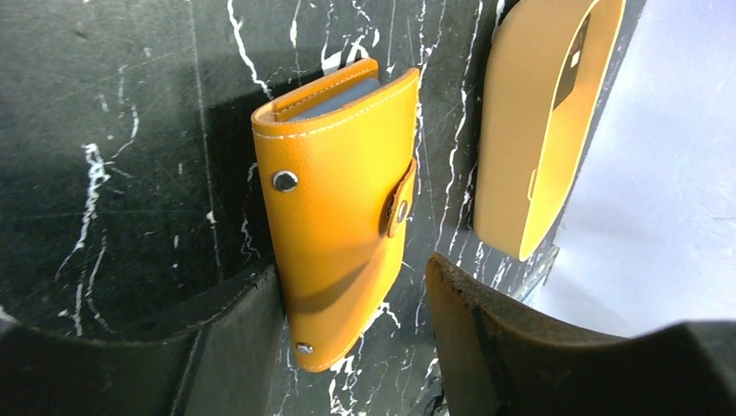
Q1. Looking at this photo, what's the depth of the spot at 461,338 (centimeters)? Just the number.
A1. 9.7

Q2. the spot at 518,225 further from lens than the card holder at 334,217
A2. yes

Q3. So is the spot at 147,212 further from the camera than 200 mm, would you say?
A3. no

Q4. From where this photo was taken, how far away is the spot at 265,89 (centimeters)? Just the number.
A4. 11.6

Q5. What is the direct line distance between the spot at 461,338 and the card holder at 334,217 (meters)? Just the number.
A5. 0.050

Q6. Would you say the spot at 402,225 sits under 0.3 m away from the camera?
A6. yes

